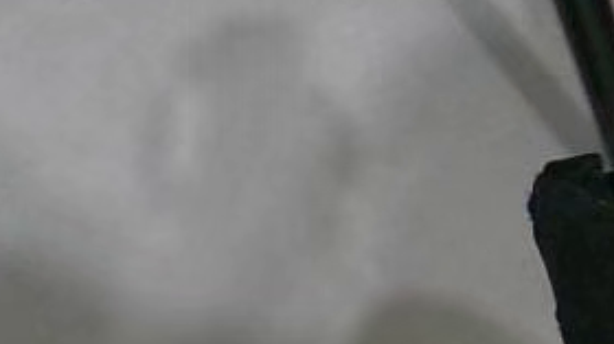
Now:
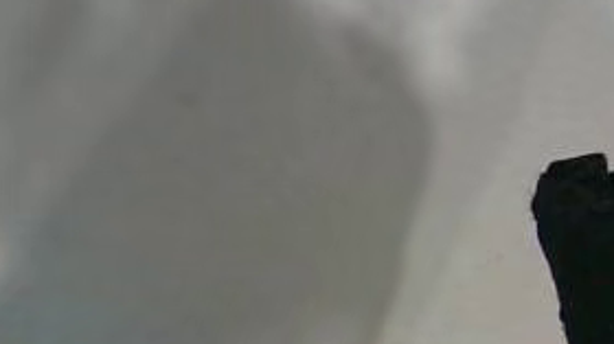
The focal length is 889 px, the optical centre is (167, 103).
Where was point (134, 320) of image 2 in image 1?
out of view
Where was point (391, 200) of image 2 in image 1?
out of view
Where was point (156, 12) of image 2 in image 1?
[314, 313]
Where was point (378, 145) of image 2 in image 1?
out of view
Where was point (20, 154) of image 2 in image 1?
out of view
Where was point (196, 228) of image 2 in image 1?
out of view
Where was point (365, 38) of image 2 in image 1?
out of view
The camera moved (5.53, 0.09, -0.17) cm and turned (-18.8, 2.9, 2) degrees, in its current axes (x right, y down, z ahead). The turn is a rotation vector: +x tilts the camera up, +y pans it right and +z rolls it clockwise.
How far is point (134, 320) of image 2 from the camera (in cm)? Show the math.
Match in image 1: out of view, so can't triangulate
Depth ~ 40.5 cm
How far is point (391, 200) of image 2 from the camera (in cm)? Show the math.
Match in image 1: out of view, so can't triangulate
Depth ~ 40.9 cm
